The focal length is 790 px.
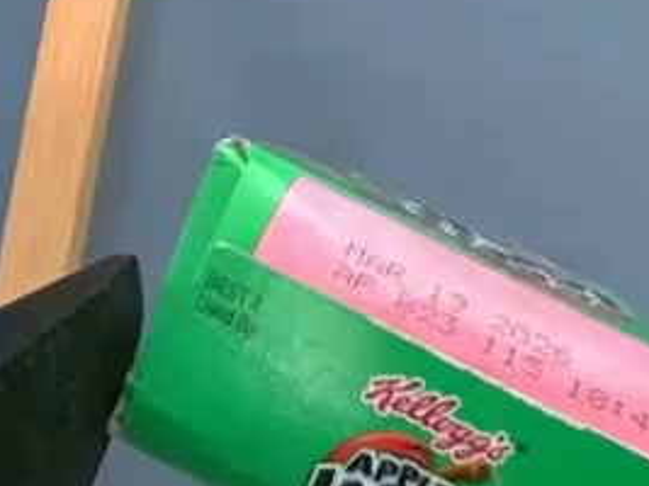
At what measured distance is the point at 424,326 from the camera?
0.084 meters

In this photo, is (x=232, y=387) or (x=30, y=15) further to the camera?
(x=30, y=15)

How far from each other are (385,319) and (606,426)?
1.00 inches

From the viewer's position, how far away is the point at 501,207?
0.207m

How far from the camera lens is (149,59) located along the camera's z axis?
22.2 cm

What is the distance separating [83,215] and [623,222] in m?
0.147

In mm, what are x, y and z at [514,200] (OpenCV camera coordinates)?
(50, -11, 206)

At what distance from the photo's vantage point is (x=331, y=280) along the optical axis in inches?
3.36

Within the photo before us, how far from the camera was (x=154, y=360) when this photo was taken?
0.089m

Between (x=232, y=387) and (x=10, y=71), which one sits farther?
(x=10, y=71)

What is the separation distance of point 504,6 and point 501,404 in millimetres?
148

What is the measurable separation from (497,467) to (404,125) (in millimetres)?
138

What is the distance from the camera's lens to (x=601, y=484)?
0.083 m

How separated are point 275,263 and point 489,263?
0.077 feet

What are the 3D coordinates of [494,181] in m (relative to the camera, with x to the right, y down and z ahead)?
(0.045, -0.017, 0.207)

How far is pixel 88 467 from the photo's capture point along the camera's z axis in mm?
96

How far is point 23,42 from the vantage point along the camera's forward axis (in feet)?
0.752

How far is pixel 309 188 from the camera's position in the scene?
86 millimetres

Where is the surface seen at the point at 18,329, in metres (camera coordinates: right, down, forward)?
(-0.031, 0.009, 0.084)

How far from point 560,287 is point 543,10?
0.128m

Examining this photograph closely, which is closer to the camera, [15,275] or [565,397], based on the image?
[565,397]
